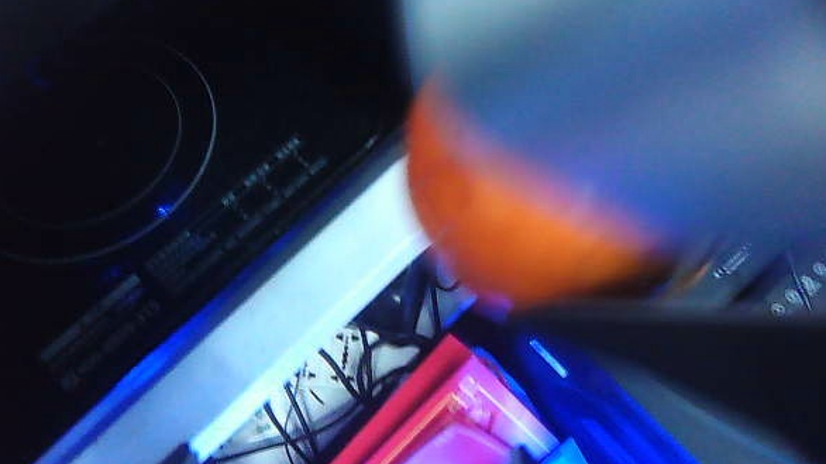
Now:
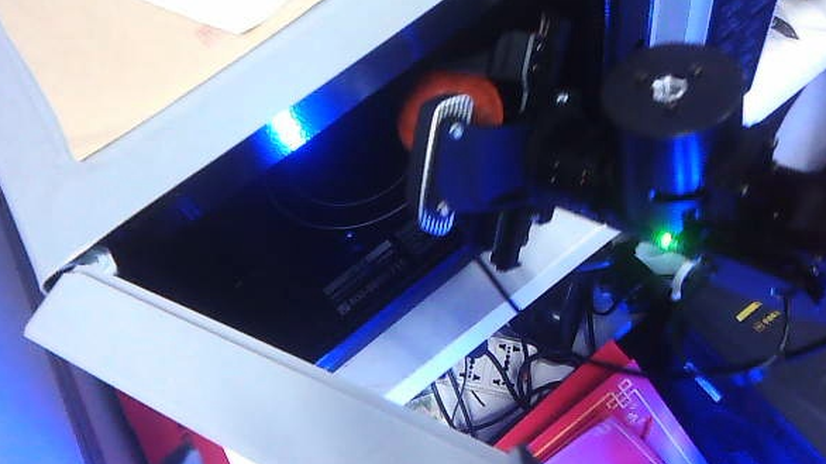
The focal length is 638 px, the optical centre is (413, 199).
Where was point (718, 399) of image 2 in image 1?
[564, 375]
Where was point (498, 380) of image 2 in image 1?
[335, 377]
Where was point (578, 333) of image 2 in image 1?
[422, 312]
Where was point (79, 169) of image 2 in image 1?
out of view
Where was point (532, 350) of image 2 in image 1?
[372, 338]
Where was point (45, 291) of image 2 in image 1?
out of view
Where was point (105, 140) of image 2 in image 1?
out of view
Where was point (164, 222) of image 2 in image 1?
out of view
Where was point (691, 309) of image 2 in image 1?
hidden
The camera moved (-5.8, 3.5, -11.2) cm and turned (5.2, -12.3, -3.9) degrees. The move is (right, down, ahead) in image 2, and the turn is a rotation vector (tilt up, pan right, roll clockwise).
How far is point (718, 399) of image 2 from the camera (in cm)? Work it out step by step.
Match in image 1: (564, 375)
Lens distortion: small
Corrected for the turn = (564, 375) rotated by (-5.2, 12.3, 3.9) degrees = (710, 472)
Shift in y = 472 - 399 = 73 px
Pixels from centre = 472 - 199 = 273 px
Depth = (focal length × move down - pixels from centre × move ahead) / shift = (638 × 3.5 - 273 × (-11.2)) / 73 = (2233 - (-3057.6)) / 73 = 5290.6 / 73 = 72.5 cm
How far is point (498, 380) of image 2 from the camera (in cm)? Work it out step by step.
Match in image 1: (335, 377)
Lens distortion: small
Corrected for the turn = (335, 377) rotated by (-5.2, 12.3, 3.9) degrees = (458, 439)
Shift in y = 439 - 380 = 59 px
Pixels from centre = 439 - 199 = 240 px
Depth = (focal length × move down - pixels from centre × move ahead) / shift = (638 × 3.5 - 240 × (-11.2)) / 59 = (2233 - (-2688)) / 59 = 4921 / 59 = 83.4 cm
